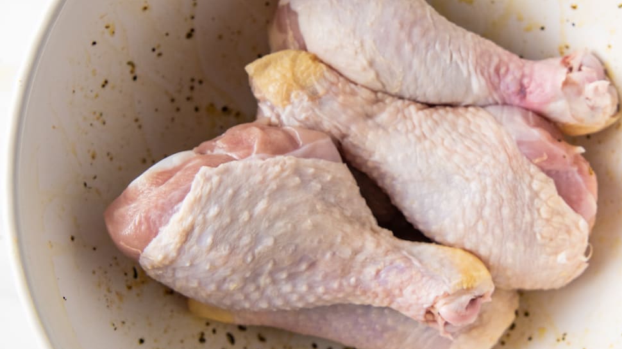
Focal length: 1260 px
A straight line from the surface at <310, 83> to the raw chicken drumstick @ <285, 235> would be 2.1 in long.
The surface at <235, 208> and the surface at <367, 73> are 2.6 in apart.
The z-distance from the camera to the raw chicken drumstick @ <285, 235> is 16.0 in.
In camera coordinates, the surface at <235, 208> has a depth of 15.8 in.
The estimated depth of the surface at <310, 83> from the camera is 16.7 in.
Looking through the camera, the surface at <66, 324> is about 15.1 in away.
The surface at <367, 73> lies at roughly 16.9 in from the camera.
